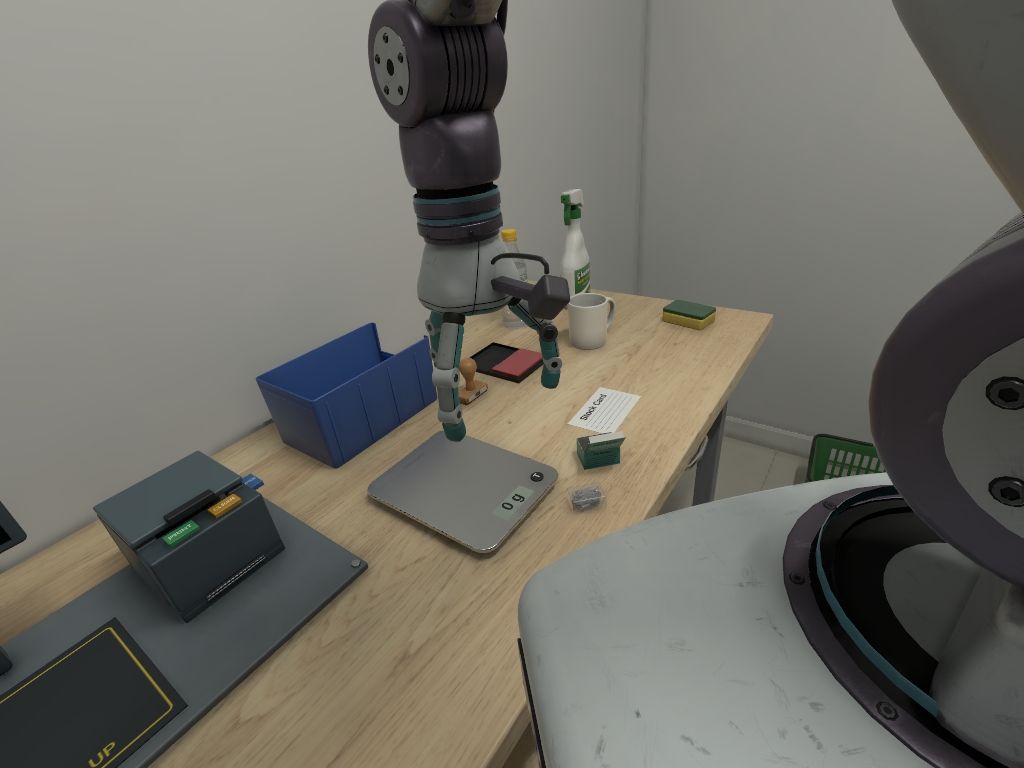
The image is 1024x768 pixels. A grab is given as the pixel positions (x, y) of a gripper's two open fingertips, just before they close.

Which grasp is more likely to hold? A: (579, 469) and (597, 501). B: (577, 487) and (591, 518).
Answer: B

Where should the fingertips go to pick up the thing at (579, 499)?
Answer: [[559, 506], [614, 497]]

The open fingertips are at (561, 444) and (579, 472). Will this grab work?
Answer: No

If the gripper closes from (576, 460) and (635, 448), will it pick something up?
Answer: Yes

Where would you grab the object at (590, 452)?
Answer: [[575, 458], [632, 445]]

